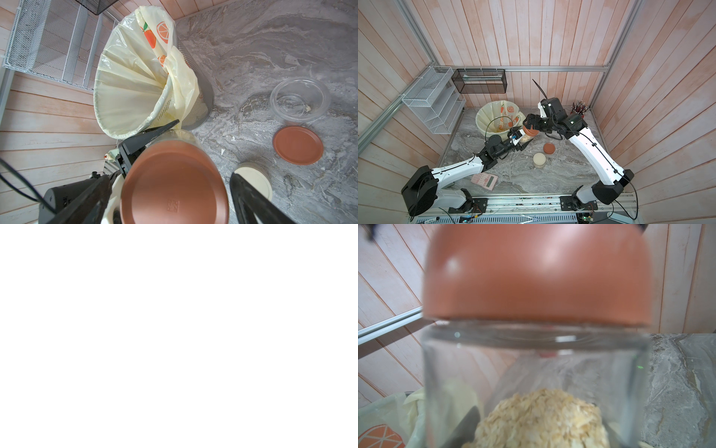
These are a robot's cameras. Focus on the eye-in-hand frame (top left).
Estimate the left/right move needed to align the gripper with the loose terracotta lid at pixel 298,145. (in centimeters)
28.9 centimeters to the right to line up with the loose terracotta lid at pixel 298,145.
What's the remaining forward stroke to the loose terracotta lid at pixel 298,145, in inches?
Roughly 6.4 inches ahead of the tips.
